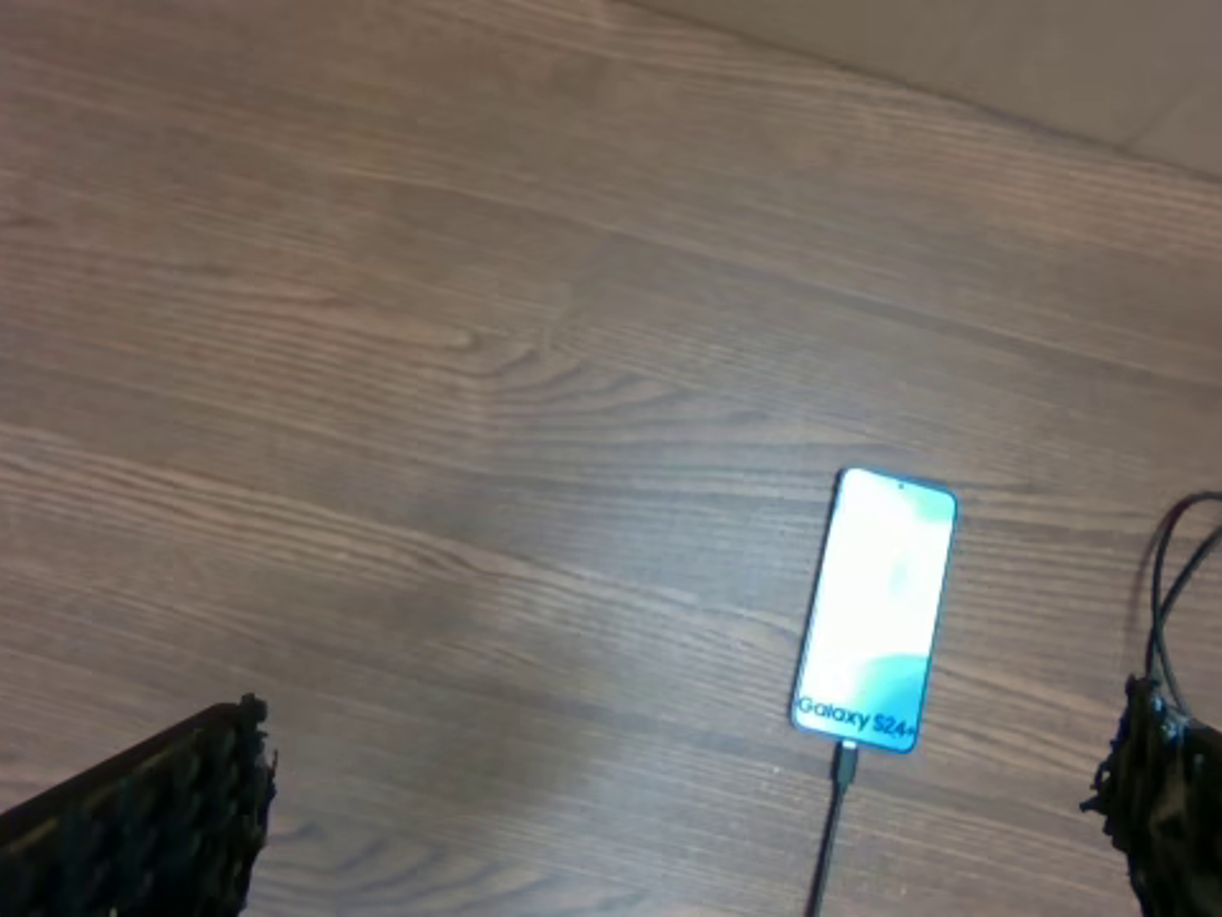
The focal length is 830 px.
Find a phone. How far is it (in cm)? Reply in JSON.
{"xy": [892, 533], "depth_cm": 49.9}
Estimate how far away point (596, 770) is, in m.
0.459
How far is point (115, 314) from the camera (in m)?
0.474
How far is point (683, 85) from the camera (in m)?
0.550
